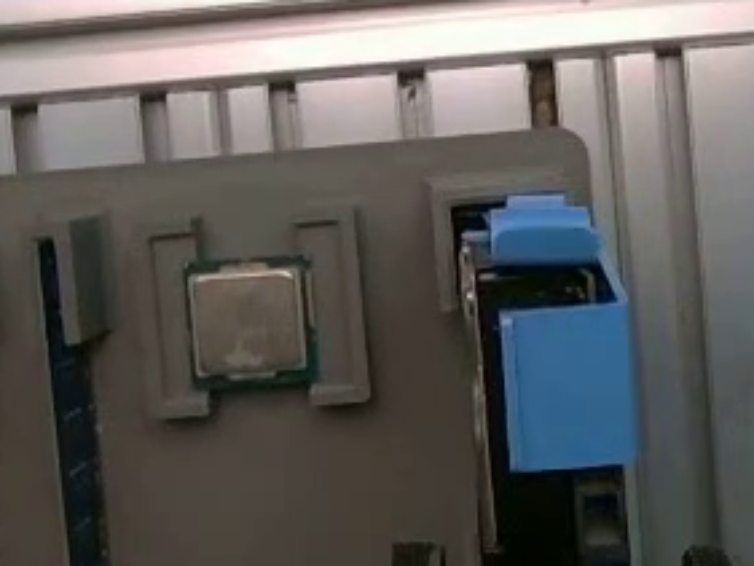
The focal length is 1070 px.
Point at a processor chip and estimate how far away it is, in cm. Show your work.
Pixel: (250, 323)
Edge pixels: (246, 262), (255, 385)
Size in the image = sqrt((255 - 246)^2 + (385 - 262)^2) = 123 px
Actual size ≈ 3.6 cm
Depth = focal length * actual size / size in the image = 1070 * 3.6 / 123 = 31.3 cm
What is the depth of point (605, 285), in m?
0.171
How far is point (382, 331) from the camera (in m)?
0.317
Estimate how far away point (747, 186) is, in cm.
32.9
